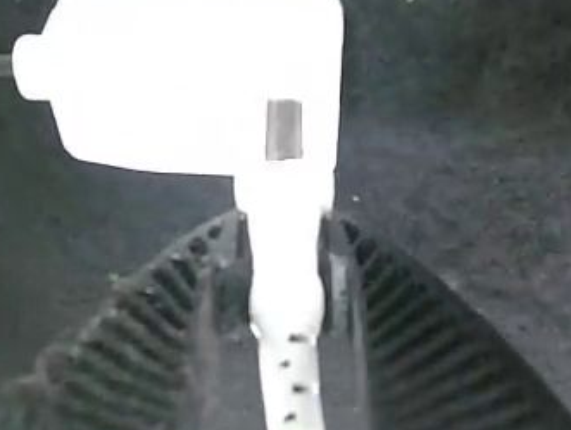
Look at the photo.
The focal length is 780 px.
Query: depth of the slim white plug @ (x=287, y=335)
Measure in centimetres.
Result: 13.2 centimetres
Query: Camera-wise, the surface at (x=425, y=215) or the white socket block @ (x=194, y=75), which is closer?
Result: The white socket block @ (x=194, y=75)
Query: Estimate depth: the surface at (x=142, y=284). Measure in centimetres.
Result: 11.3 centimetres
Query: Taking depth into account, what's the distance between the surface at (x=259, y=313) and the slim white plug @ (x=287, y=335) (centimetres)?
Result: 0.6 centimetres
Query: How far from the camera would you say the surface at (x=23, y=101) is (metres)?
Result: 0.155 metres
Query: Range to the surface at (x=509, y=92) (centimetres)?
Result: 13.9 centimetres
